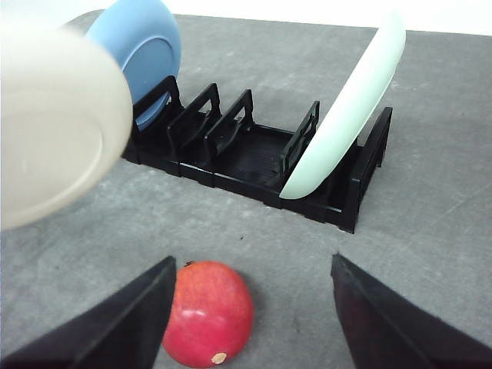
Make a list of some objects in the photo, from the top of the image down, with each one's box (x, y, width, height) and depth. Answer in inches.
blue plate: [86, 0, 95, 130]; 15.2 in
white plate: [280, 12, 126, 187]; 9.8 in
white plate: [1, 19, 131, 210]; 10.1 in
black dish rack: [122, 76, 270, 157]; 17.9 in
red apple: [162, 261, 92, 107]; 9.9 in

